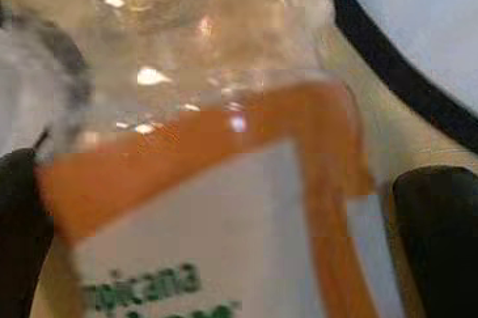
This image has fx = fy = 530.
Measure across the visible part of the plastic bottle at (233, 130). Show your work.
Actual span: about 4.7 cm
Endpoints: (38, 176), (353, 103)
Span in the image = sqrt((353 - 38)^2 + (176 - 103)^2) = 323 px
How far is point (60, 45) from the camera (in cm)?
8.3
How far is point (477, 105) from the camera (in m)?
0.098
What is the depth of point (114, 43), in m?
0.079
